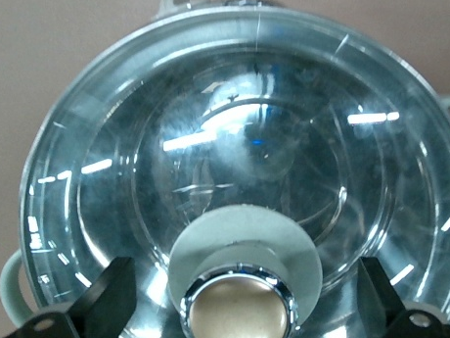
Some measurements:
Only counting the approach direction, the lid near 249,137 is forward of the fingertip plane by 2.0 inches.
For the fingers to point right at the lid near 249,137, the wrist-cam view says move up.
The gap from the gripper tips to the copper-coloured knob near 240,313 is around 1.0 inches.
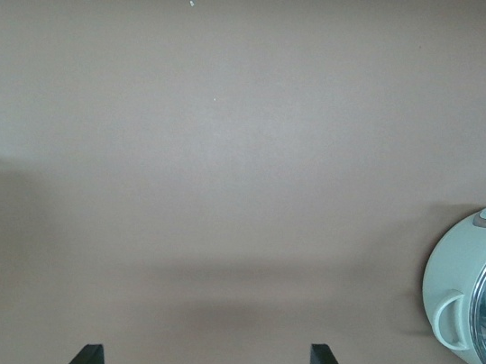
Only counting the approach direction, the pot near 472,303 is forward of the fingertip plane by 10.1 inches.
